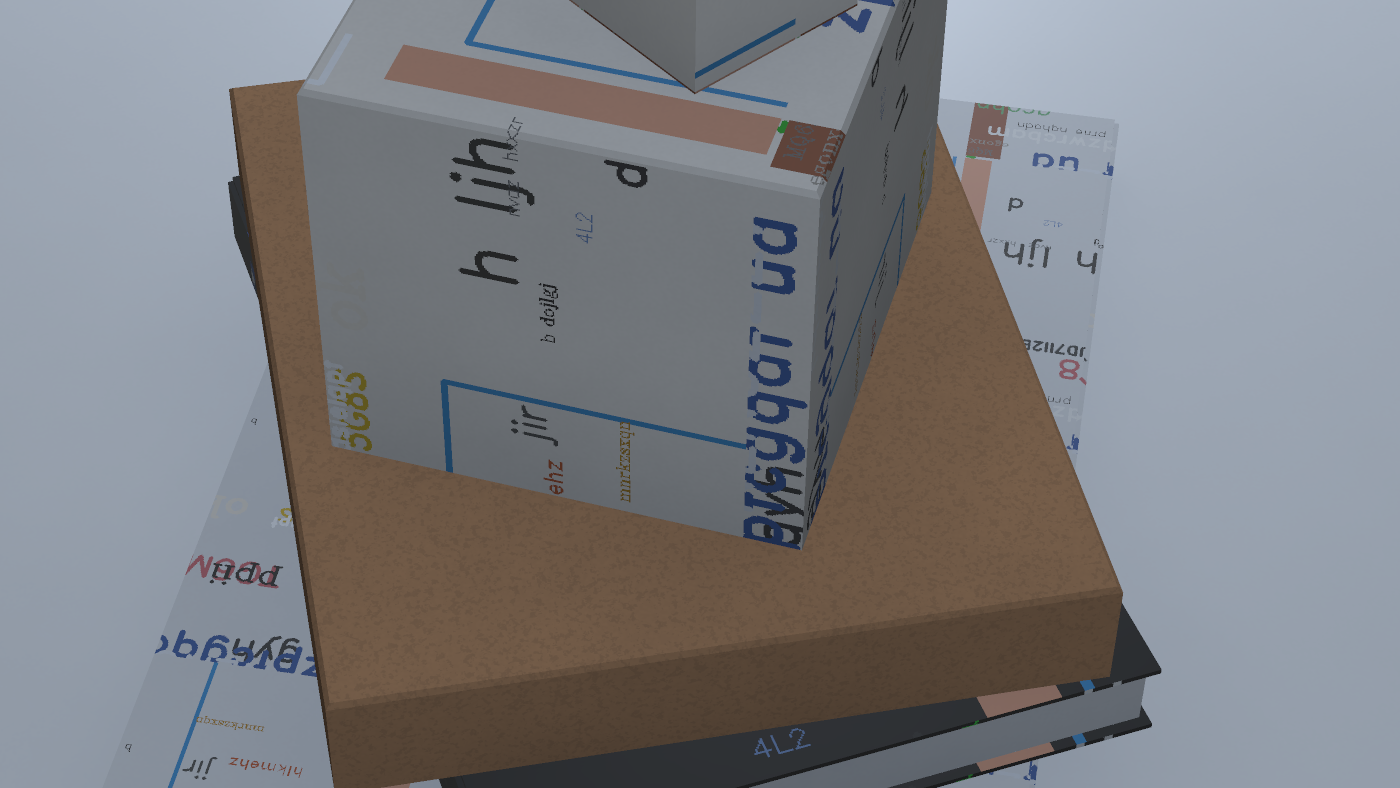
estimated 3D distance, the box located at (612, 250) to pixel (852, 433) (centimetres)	7.3
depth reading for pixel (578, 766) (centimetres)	51.6
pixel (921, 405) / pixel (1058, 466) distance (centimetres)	2.6
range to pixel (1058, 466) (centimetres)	53.3
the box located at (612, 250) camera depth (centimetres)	48.3
